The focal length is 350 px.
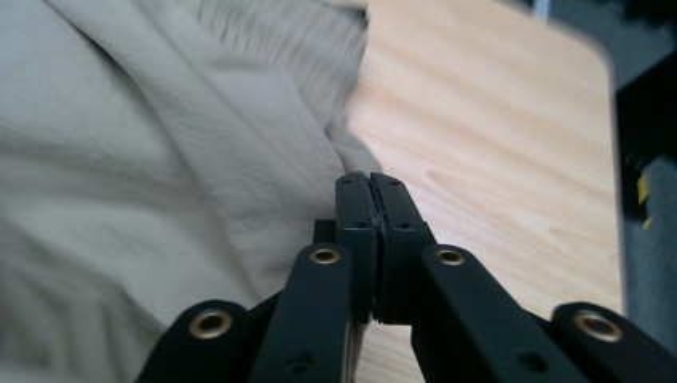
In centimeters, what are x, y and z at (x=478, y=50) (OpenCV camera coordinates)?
(9.5, -9.5, 23.3)

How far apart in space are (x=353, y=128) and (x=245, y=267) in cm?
9.4

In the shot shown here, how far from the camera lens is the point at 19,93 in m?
0.129

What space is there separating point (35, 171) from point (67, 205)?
1.6 cm

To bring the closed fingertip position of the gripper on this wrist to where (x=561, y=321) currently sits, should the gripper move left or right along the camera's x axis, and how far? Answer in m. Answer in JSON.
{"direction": "right", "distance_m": 0.028}

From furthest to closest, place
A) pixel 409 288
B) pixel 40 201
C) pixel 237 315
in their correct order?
pixel 40 201 > pixel 409 288 > pixel 237 315

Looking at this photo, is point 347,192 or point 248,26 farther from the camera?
point 248,26

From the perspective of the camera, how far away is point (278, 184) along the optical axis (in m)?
0.136

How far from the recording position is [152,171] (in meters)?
0.134

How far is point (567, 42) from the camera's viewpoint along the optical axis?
0.862 feet

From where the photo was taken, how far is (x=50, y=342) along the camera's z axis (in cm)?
9.7

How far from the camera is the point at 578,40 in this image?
268 millimetres

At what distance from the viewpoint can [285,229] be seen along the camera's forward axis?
136 mm

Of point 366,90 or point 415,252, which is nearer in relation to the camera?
point 415,252

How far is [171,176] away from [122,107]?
0.131ft

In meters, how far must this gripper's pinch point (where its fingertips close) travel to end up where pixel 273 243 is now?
0.041

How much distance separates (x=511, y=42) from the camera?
24.5cm

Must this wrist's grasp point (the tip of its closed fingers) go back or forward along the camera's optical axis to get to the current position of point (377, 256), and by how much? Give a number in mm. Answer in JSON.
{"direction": "back", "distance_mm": 29}

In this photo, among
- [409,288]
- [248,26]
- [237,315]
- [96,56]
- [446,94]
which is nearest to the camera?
[237,315]

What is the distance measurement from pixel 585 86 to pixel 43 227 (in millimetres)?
317

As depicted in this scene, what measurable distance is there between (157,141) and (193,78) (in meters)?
0.033

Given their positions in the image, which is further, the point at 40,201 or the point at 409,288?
the point at 40,201

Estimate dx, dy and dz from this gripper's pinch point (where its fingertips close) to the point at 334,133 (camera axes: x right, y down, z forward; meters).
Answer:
(-0.011, -0.035, 0.061)

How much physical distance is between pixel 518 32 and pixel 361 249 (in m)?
0.249

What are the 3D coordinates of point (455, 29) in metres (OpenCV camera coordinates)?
(0.080, -0.110, 0.235)

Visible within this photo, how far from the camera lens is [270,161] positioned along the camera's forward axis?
13.8cm

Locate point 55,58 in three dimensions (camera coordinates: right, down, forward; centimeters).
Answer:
(-11.9, -5.6, 14.5)
